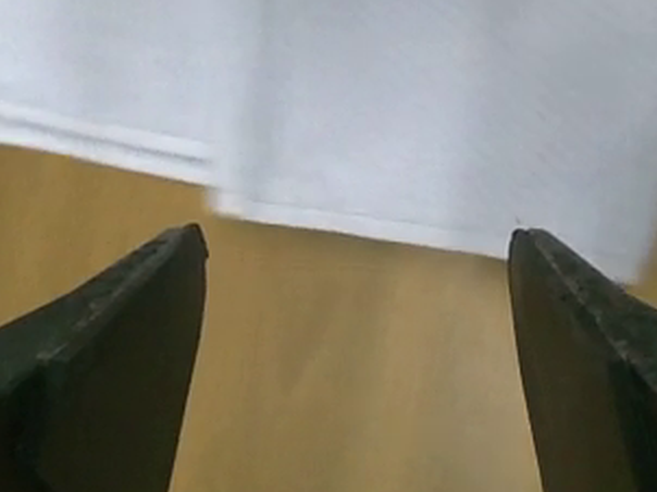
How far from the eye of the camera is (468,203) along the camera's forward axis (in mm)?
263

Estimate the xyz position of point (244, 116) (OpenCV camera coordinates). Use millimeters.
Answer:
(-28, -45, 291)

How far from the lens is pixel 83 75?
12.42 inches

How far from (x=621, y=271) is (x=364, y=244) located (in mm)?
82

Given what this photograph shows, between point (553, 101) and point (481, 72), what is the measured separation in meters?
0.024

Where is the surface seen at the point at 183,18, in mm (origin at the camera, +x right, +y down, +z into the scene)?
(-51, -80, 296)

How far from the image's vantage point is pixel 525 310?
0.135 metres

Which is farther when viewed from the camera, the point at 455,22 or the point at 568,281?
the point at 455,22

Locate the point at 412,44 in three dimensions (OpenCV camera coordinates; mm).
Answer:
(27, -64, 263)

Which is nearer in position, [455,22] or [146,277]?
[146,277]

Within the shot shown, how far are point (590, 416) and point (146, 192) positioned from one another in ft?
0.792

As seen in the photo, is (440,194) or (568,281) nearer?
(568,281)

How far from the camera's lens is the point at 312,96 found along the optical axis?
28.0 centimetres

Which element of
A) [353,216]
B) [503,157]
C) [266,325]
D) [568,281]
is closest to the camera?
[568,281]

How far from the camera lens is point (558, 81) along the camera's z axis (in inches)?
9.77

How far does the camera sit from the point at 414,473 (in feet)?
0.936

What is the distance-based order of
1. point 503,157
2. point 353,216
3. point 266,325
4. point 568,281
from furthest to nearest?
point 266,325, point 353,216, point 503,157, point 568,281

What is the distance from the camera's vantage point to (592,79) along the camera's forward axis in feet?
0.801

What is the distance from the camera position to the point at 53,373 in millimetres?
88

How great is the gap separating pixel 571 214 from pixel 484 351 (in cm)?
5.2

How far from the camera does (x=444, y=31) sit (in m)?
0.259

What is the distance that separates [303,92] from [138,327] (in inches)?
7.05

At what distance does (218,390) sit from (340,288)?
61 mm
